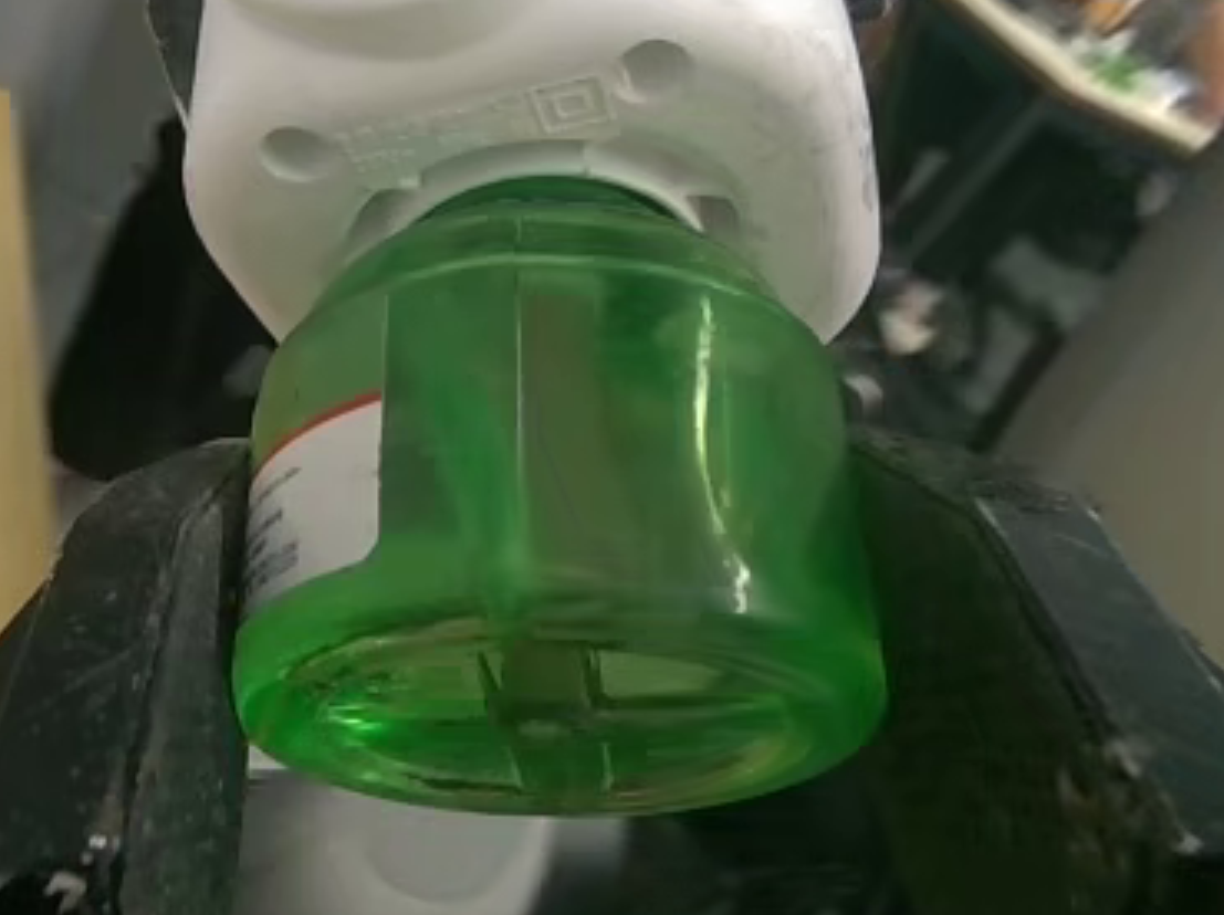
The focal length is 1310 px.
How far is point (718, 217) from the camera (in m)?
0.10
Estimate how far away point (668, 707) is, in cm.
8.1
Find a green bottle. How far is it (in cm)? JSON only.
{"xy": [555, 575], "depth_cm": 7.1}
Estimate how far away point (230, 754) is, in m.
0.08
